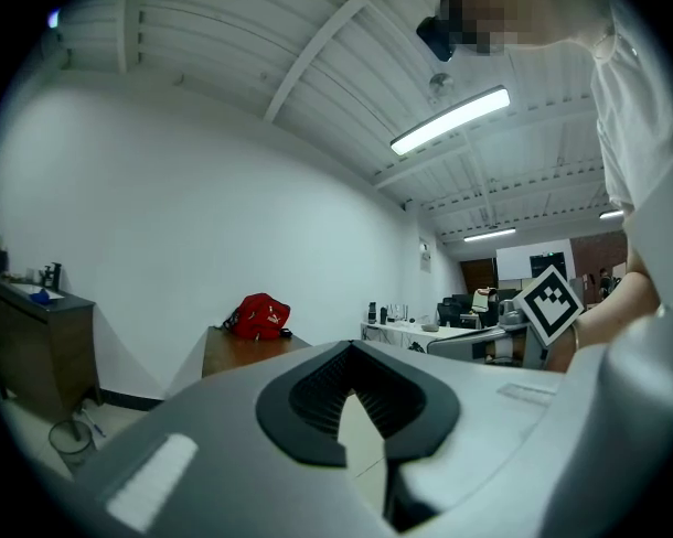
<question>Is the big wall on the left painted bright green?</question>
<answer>No, it's white</answer>
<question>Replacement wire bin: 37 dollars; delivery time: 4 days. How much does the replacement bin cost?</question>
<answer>37 dollars</answer>
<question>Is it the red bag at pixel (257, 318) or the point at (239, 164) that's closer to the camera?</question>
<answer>the red bag at pixel (257, 318)</answer>
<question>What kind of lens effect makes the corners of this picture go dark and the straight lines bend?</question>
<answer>A wide-angle fisheye effect</answer>
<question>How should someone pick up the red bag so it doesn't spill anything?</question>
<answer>Check it's closed, then lift it upright</answer>
